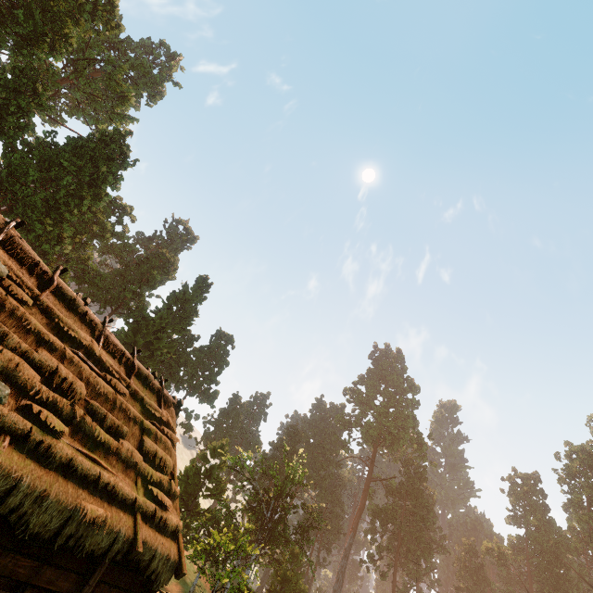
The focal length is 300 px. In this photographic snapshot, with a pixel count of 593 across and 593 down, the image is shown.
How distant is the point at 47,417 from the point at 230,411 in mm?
58539

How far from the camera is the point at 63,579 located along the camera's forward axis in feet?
20.8

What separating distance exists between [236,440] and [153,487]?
205 feet

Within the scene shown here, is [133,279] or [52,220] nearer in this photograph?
[52,220]

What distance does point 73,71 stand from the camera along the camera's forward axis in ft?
123

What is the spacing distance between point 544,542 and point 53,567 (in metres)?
72.9

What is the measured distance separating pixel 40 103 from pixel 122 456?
32.9m

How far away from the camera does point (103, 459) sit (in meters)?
7.75

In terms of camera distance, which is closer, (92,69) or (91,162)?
(91,162)

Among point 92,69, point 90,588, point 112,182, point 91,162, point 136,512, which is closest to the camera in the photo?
point 90,588

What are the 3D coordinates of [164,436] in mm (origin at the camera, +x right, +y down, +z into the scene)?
(-4846, 5152, 10883)

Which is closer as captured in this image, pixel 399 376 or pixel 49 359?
pixel 49 359

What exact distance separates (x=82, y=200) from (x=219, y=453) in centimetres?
3211

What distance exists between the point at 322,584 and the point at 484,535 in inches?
1591

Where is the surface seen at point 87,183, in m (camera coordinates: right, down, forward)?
(-22.75, -12.26, 32.28)

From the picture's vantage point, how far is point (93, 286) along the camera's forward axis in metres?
39.5

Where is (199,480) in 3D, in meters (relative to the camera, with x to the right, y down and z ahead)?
(-11.78, 22.37, 36.06)

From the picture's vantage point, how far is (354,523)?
5162 cm

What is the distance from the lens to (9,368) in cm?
630

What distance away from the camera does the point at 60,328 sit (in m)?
8.62

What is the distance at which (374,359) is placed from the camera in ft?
230

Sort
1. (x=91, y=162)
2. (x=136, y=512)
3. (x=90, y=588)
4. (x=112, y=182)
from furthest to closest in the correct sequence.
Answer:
(x=112, y=182) → (x=91, y=162) → (x=136, y=512) → (x=90, y=588)

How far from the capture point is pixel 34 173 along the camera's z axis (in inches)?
983
